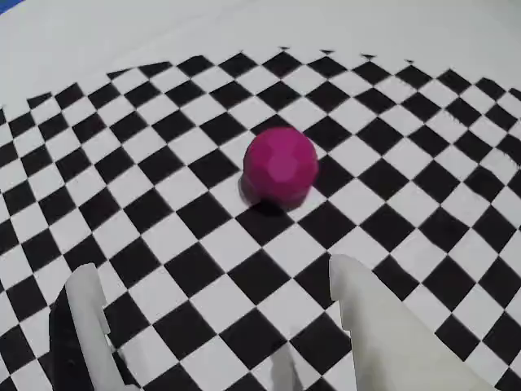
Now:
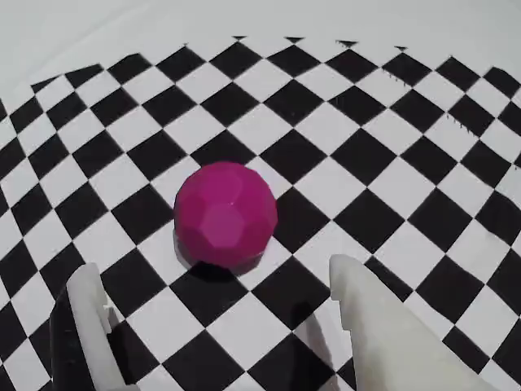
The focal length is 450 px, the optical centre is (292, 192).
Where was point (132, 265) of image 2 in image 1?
[205, 203]
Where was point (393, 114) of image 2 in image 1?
[402, 108]
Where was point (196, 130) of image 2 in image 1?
[253, 113]
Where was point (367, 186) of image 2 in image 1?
[381, 156]
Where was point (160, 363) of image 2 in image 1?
[225, 272]
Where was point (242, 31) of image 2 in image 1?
[286, 43]
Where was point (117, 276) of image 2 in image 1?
[192, 211]
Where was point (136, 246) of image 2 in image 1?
[208, 190]
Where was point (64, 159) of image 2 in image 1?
[144, 129]
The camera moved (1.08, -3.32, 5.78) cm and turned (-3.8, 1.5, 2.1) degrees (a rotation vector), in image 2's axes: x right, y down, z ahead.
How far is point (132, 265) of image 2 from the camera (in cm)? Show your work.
Match in image 1: (205, 203)
Lens distortion: too large to triangulate
Depth ≈ 15.0 cm
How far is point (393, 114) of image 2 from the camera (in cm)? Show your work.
Match in image 1: (402, 108)
Lens distortion: small
Corrected for the turn = (402, 108) rotated by (3.8, -1.5, -2.1) degrees = (387, 73)
Disparity in y = 73 − 114 = -41 px
Pixels from centre = 73 − 192 = -119 px
Depth = (focal length × move down − pixels from centre × move ahead) ÷ disparity = (450 × (-3.32) − (-119) × 5.78) ÷ (-41) = (-1494 − (-687.82)) ÷ (-41) = -806.18 ÷ (-41) = 19.7 cm
